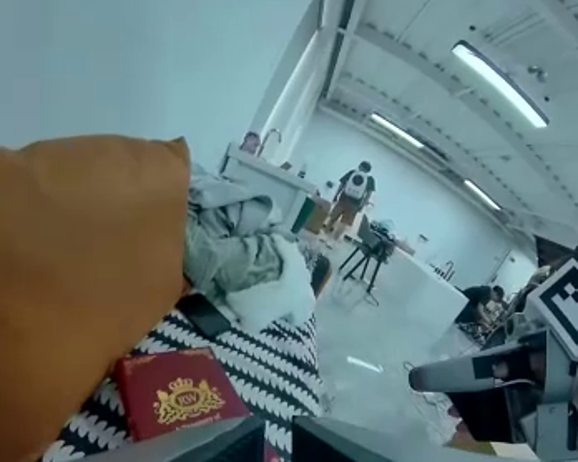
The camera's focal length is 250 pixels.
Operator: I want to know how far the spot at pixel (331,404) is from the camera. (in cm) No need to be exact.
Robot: 100
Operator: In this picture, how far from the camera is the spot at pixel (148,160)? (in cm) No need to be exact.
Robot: 38
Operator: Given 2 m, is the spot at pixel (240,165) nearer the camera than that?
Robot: Yep
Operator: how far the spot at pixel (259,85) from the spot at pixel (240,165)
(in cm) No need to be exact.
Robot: 45
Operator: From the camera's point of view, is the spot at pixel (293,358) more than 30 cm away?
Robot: Yep
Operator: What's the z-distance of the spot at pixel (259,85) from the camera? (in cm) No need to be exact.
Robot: 132
